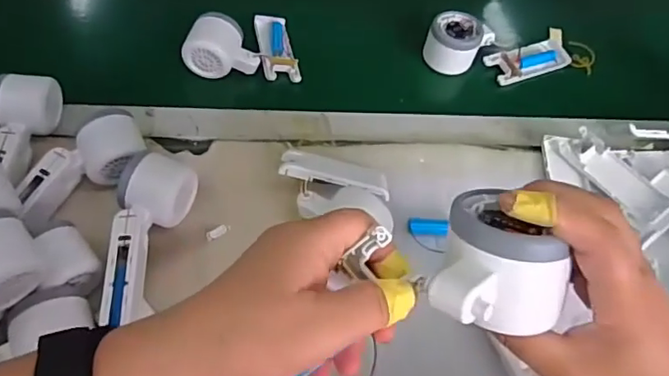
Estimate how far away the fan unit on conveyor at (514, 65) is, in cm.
65.5
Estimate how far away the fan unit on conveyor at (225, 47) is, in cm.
63.6
